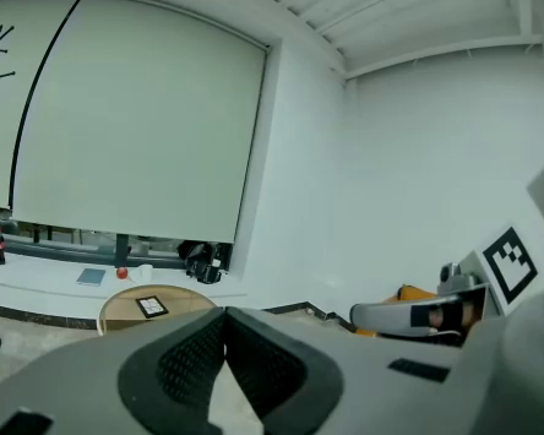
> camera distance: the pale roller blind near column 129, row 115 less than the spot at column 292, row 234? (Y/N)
Y
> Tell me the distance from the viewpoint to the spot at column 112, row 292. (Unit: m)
roughly 0.772 m
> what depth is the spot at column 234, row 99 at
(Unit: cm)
roughly 136.2 cm
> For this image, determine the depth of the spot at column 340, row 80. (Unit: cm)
roughly 192.9 cm
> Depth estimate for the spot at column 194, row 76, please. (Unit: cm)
roughly 112.0 cm
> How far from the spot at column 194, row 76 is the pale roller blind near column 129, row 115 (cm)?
roughly 58.6 cm
